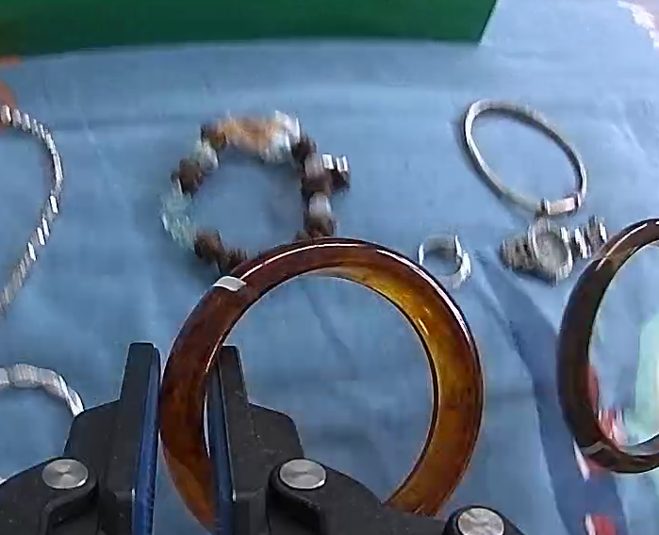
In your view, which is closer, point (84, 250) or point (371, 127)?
point (84, 250)

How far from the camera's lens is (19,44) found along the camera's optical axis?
21.3 cm

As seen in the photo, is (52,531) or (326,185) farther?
(326,185)

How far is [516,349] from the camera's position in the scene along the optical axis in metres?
0.20

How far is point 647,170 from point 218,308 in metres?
0.27

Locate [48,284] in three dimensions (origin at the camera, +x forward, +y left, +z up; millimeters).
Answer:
(170, 89, -7)

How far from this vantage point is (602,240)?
246 millimetres

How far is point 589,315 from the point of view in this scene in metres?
0.15

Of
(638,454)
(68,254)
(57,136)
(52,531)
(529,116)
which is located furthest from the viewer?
(529,116)

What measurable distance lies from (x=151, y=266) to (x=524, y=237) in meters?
0.15

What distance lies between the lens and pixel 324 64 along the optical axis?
26.3 centimetres

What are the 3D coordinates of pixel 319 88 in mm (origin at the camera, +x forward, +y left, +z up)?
(252, 3, 79)

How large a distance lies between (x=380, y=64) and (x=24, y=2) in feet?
0.56

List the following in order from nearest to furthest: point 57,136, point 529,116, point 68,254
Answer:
point 68,254, point 57,136, point 529,116

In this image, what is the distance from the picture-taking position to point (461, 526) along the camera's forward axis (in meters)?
0.07

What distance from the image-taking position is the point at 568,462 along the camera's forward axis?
18.3 cm

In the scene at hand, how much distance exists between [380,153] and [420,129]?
0.095 ft

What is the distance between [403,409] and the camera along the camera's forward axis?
0.584ft

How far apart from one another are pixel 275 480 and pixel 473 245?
16.1 centimetres

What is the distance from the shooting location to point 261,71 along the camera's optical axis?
24.9 centimetres

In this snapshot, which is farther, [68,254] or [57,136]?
[57,136]

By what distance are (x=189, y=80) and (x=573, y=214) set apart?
182 mm

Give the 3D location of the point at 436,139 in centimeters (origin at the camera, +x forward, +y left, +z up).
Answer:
(25.1, -4.8, 5.5)
